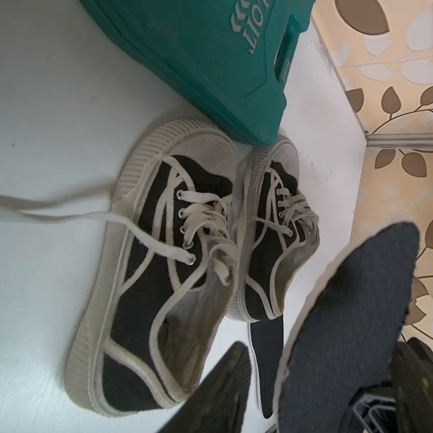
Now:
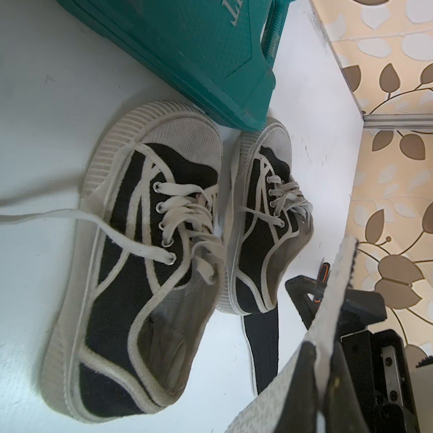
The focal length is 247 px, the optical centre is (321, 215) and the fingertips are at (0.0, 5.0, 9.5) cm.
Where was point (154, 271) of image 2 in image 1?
[176, 270]
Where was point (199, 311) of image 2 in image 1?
[212, 313]
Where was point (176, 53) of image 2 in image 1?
[202, 77]
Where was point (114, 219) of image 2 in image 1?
[142, 222]
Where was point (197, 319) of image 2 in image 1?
[211, 320]
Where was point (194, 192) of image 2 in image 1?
[212, 200]
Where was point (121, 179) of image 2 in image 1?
[149, 186]
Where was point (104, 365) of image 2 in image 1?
[127, 357]
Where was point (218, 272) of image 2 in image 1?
[233, 274]
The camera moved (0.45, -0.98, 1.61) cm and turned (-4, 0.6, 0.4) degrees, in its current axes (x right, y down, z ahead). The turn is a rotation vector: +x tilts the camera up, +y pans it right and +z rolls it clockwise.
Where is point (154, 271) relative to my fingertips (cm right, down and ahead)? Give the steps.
Match in image 1: (176, 270)
Lens distortion: small
Corrected for the turn = (176, 270) rotated by (4, -0.6, -0.4) degrees = (175, 253)
Disparity in x = 175 − 154 = 21 px
Pixels from centre = 175 − 321 = -146 px
Depth = (focal length × move right − pixels from centre × move ahead) / disparity = (247 × 0.45 − (-146) × 1.61) / 21 = (111.15 − (-235.06)) / 21 = 346.21 / 21 = 16.5 cm
Right of the camera ≈ -11.2 cm
Down from the camera ≈ 3.5 cm
From the fingertips = (right, down, depth) − fingertips = (-11.2, 3.5, 16.5) − (0.0, 5.0, 9.5) = (-11.2, -1.5, 7.0) cm
If I closed now, would that point be between the fingertips? no
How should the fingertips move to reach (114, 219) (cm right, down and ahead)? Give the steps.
Match in image 1: (142, 222)
Lens distortion: small
Corrected for the turn = (142, 222) rotated by (4, -0.6, -0.4) degrees = (138, 206)
Disparity in x = 138 − 114 = 24 px
Pixels from centre = 138 − 321 = -183 px
Depth = (focal length × move right − pixels from centre × move ahead) / disparity = (247 × 0.45 − (-183) × 1.61) / 24 = (111.15 − (-294.63)) / 24 = 405.78 / 24 = 16.9 cm
Right of the camera = (x − centre x) × depth / focal length = (114 − 321) × 16.9 / 247 = -14.2 cm
Down from the camera = (y − centre y) × depth / focal length = (219 − 215) × 16.9 / 247 = 0.3 cm
From the fingertips = (right, down, depth) − fingertips = (-14.2, 0.3, 16.9) − (0.0, 5.0, 9.5) = (-14.2, -4.7, 7.4) cm
If I closed now, would that point be between the fingertips? no
